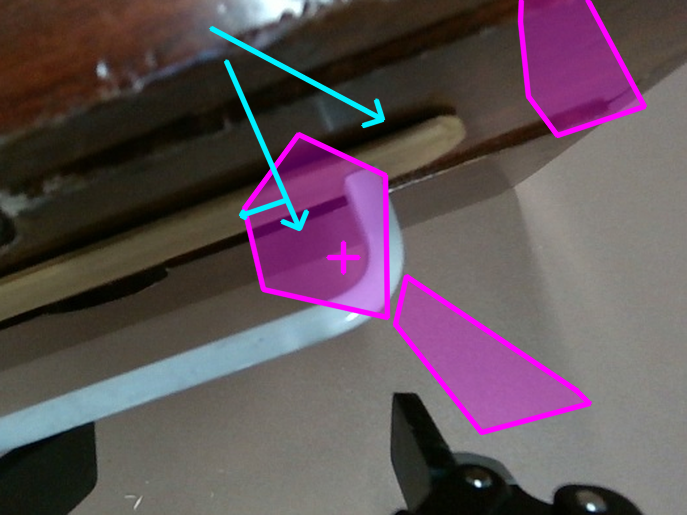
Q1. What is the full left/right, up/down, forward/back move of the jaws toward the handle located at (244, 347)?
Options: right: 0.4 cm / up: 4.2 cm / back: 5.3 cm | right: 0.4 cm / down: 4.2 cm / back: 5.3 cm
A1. right: 0.4 cm / up: 4.2 cm / back: 5.3 cm

